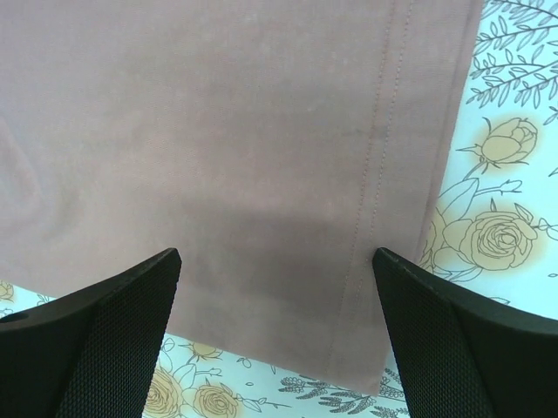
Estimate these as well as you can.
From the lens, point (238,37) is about 14 centimeters away.
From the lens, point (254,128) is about 15 centimeters away.
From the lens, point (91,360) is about 8 centimeters away.
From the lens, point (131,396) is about 10 centimeters away.
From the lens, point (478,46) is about 12 centimeters away.
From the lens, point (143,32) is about 15 centimeters away.
